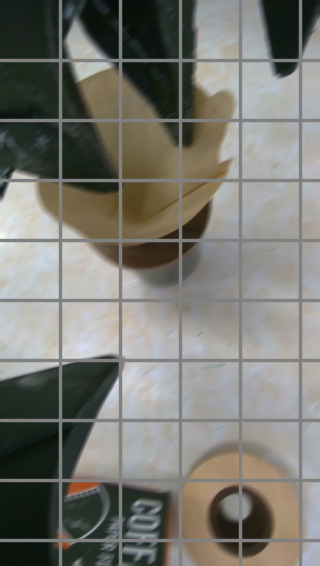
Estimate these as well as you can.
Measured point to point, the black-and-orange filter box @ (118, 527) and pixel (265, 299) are 26.6 cm apart.
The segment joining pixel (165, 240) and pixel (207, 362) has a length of 17.9 cm.
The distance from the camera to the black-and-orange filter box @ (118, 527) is 25.3 cm.
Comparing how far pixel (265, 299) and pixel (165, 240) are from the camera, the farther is pixel (265, 299).
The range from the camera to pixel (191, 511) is 28.2 cm.
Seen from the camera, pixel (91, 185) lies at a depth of 13.5 cm.
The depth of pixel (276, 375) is 31.8 cm.
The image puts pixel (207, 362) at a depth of 32.8 cm.
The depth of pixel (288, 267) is 33.5 cm.
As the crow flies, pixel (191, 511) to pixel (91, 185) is 31.6 cm.
